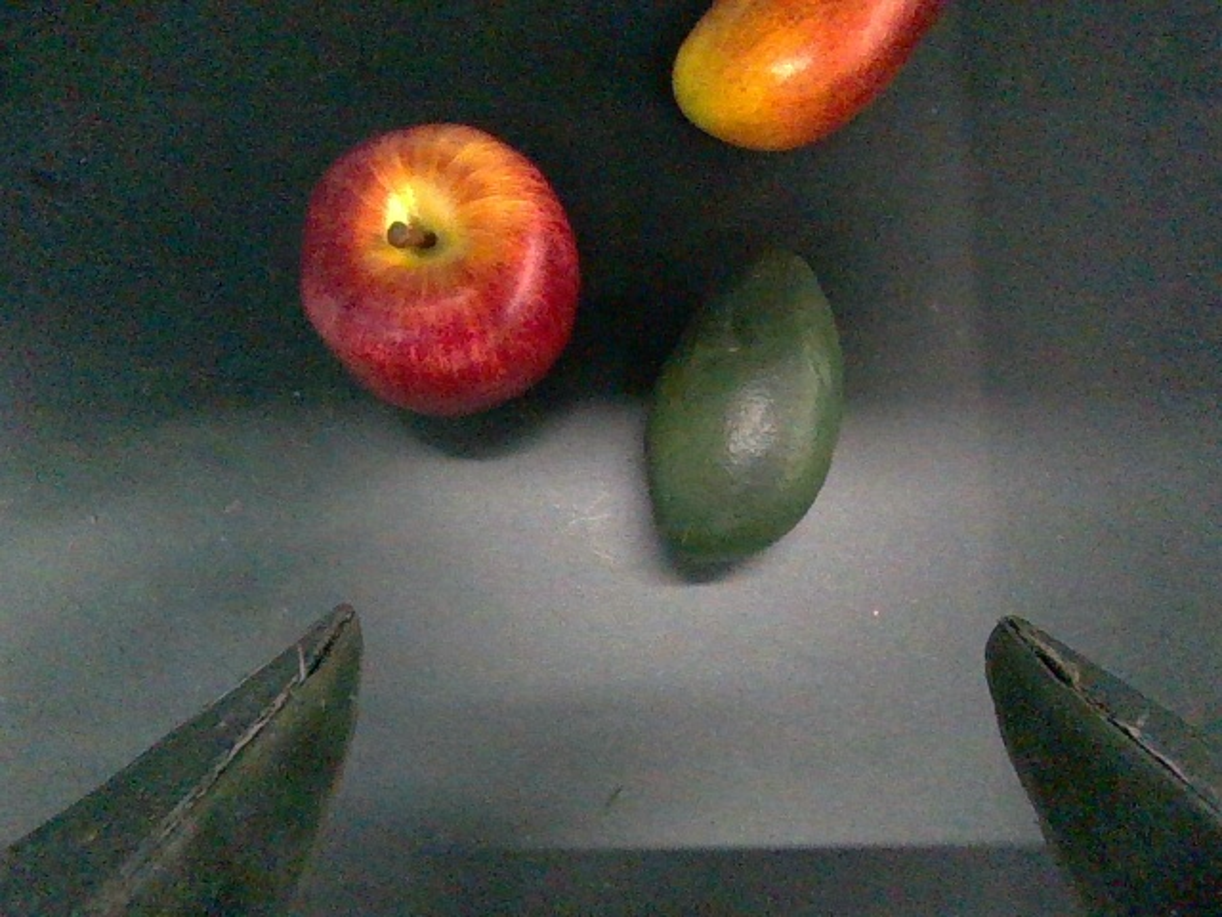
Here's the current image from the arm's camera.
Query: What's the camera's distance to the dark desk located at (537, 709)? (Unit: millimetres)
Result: 242 mm
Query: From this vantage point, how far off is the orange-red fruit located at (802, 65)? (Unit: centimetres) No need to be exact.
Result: 22 cm
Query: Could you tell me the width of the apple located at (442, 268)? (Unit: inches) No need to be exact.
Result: 3 in
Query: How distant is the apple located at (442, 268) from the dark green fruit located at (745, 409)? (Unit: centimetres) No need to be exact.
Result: 9 cm
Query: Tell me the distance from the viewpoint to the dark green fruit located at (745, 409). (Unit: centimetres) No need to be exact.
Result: 20 cm
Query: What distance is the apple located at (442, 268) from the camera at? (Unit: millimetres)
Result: 192 mm
